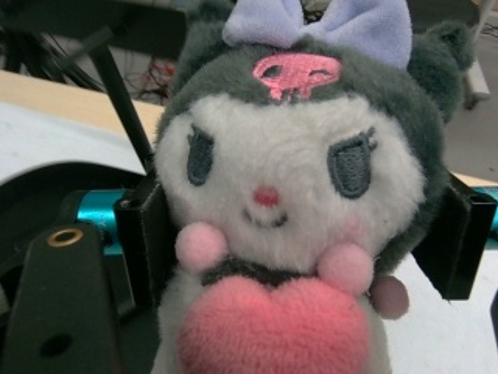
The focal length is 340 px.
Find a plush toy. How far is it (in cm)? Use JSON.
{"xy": [302, 173], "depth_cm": 6.6}
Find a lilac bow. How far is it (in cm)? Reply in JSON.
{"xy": [364, 25], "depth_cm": 7.9}
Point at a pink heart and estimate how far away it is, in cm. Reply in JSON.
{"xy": [288, 329], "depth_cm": 5.7}
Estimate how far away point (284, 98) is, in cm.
7.1
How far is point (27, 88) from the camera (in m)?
0.443
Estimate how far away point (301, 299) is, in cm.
6.1
